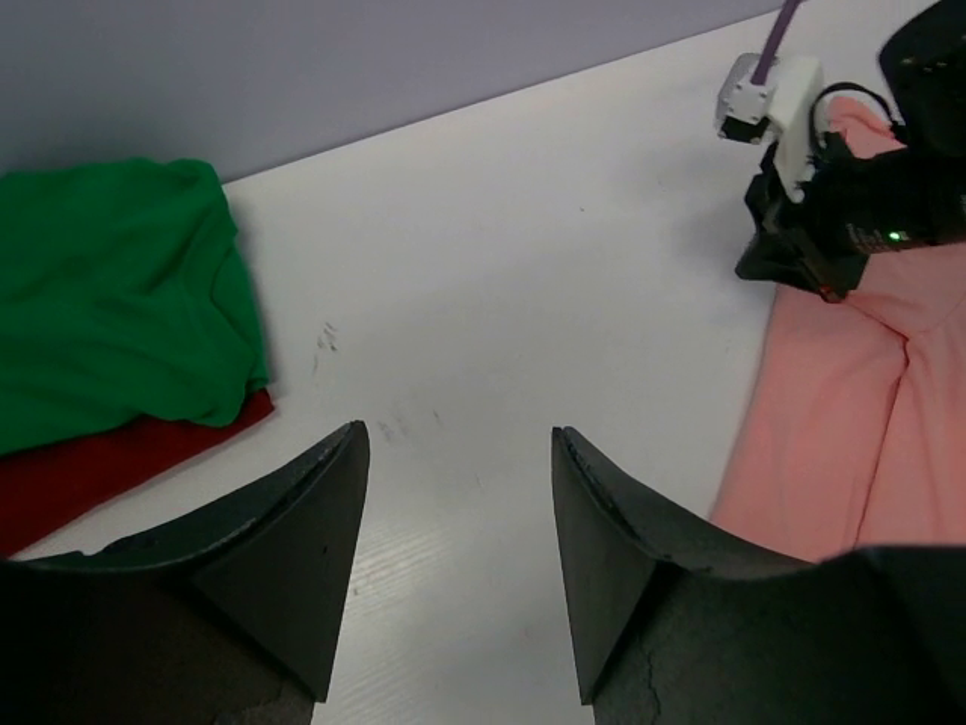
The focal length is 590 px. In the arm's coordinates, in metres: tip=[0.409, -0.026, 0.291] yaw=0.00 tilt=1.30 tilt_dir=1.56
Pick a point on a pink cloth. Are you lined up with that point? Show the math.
Pink cloth: pixel (850, 453)
Where the gripper would land if lowered vertically: (454, 557)
Gap right in the image ≈ 0.297 m
Gap up in the image ≈ 0.080 m
Image right, in the arm's axes = (cos(yaw), sin(yaw)) = (cos(0.00), sin(0.00)) = (1.000, 0.000)
Image up, in the arm's axes = (-sin(yaw), cos(yaw)) = (0.000, 1.000)
Move = gap right * image right + gap up * image up = 0.297 * (1.000, 0.000) + 0.080 * (0.000, 1.000) = (0.297, 0.080) m
Target = tip + move = (0.409, -0.026) + (0.297, 0.080) = (0.706, 0.054) m
Distance to move = sqrt(0.297^2 + 0.080^2) = 0.308 m
Lined up (within 0.02 m)? 0.308 >= 0.02, so no
